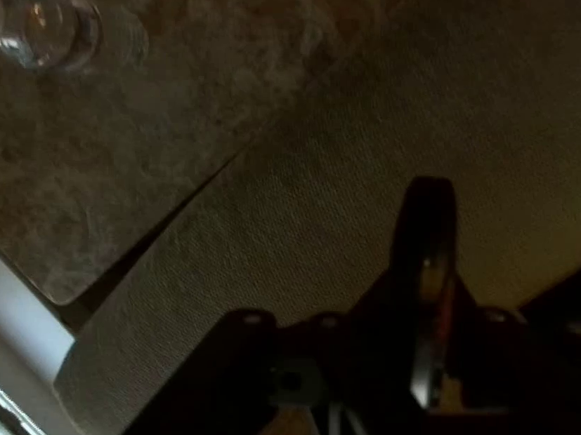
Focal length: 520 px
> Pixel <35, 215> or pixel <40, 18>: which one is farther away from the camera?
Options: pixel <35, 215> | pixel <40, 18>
pixel <35, 215>
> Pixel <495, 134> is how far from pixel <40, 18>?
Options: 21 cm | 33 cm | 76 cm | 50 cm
33 cm
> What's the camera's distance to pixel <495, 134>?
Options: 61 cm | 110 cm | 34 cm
34 cm
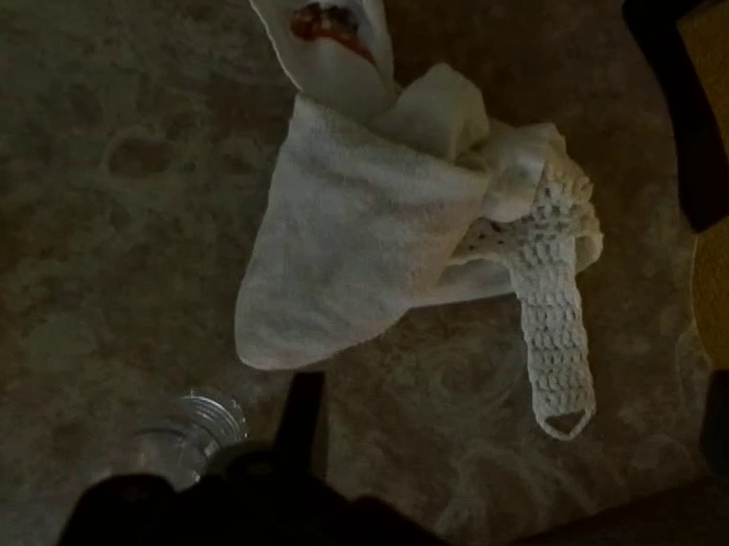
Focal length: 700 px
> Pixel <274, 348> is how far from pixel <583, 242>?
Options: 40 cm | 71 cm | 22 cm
22 cm
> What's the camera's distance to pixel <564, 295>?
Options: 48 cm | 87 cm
48 cm
